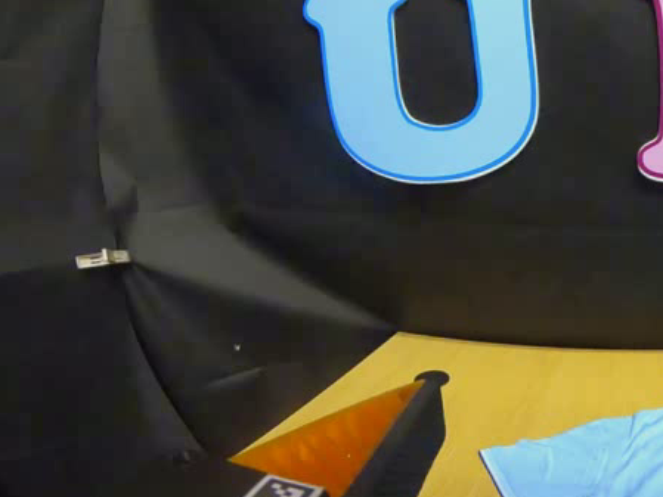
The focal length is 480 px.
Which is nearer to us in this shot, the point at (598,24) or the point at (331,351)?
the point at (598,24)
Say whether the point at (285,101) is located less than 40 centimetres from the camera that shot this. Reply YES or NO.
NO
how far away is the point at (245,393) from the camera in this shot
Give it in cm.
approximately 86.6 centimetres
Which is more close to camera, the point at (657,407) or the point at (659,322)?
the point at (657,407)
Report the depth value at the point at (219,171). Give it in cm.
approximately 81.4 centimetres
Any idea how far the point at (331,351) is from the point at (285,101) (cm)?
approximately 48.5 centimetres
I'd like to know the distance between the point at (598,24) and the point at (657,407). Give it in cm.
approximately 53.0 centimetres
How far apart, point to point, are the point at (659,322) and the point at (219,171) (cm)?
approximately 74.9 centimetres
